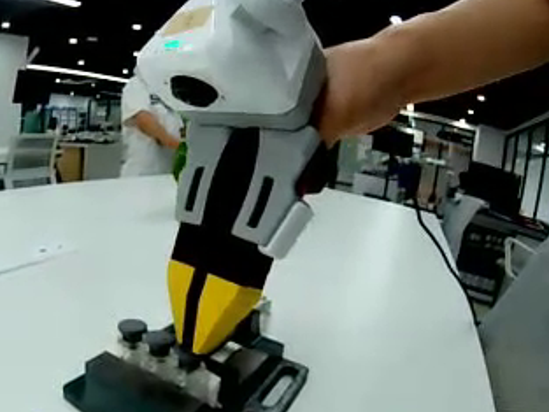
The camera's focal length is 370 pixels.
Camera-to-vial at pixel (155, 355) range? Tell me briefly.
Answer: Looks like 19.8 centimetres.
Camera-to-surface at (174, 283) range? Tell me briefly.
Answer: Looks like 19.8 centimetres.
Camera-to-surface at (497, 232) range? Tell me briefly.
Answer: Looks like 256.0 centimetres.
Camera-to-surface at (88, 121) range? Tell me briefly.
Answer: Looks like 539.7 centimetres.
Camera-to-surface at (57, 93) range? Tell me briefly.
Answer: Looks like 515.4 centimetres.
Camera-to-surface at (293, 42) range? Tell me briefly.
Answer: Looks like 15.7 centimetres.
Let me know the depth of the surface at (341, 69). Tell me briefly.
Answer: I'd estimate 19.4 centimetres.
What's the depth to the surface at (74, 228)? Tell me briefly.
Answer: Roughly 64.6 centimetres.
